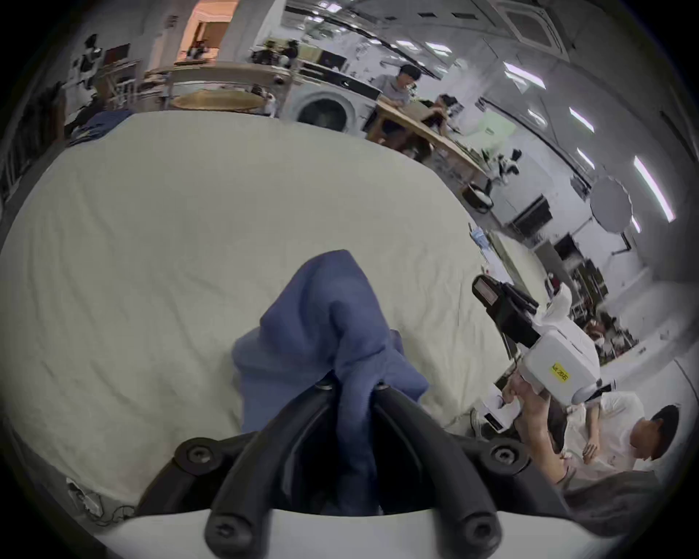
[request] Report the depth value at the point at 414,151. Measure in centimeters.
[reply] I'd say 214 cm.
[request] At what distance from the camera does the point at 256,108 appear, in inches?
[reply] I'd say 42 in.
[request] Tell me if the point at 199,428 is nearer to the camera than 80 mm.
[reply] no
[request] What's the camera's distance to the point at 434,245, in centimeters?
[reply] Its depth is about 59 cm.
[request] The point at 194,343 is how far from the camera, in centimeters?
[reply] Close to 20 cm.
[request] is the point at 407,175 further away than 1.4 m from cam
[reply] no
